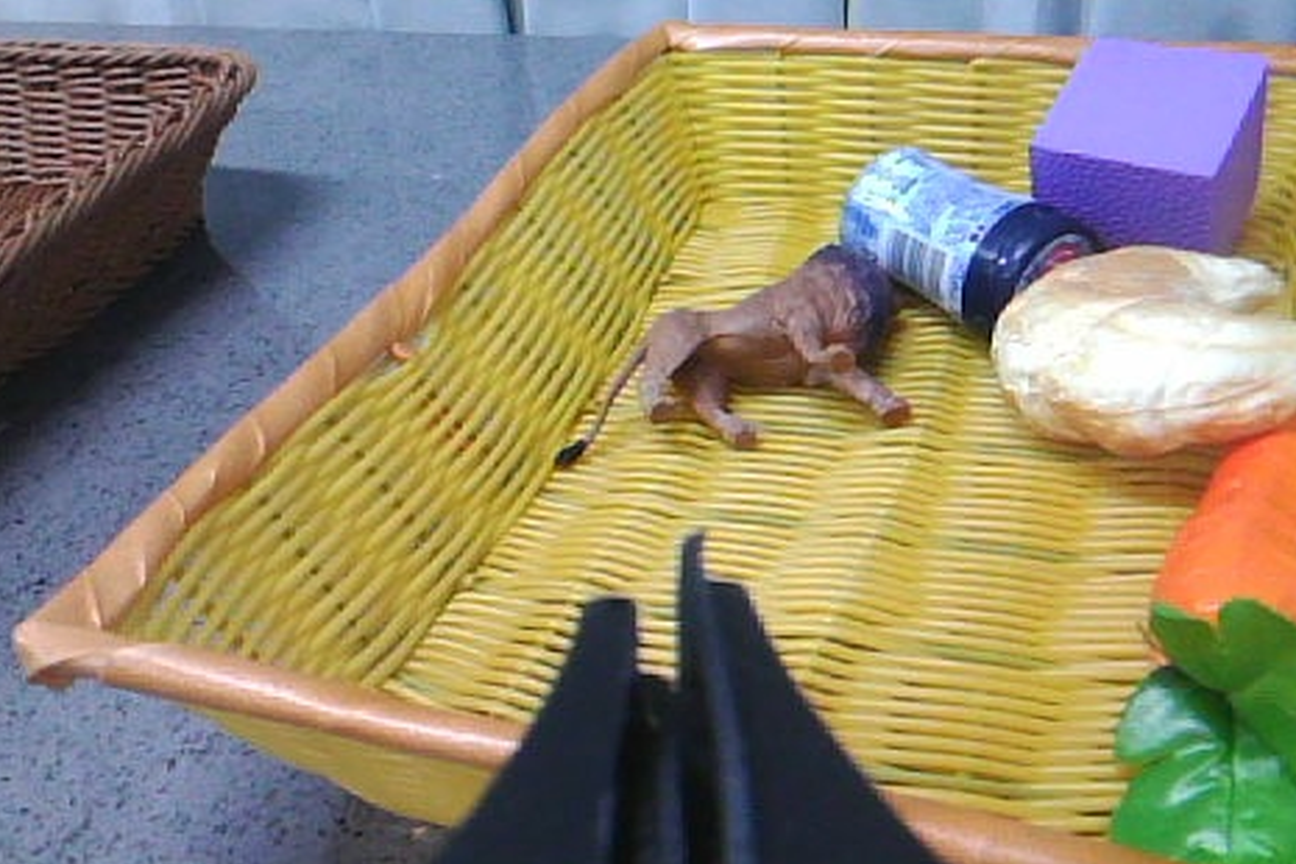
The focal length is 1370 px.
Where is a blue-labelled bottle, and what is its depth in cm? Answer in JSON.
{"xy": [951, 235], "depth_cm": 44.7}
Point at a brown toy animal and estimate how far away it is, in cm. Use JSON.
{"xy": [809, 327], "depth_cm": 42.9}
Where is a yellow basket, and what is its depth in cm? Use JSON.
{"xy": [358, 583], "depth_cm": 34.2}
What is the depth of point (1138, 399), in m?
0.362
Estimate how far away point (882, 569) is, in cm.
36.8
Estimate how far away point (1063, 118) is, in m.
0.463
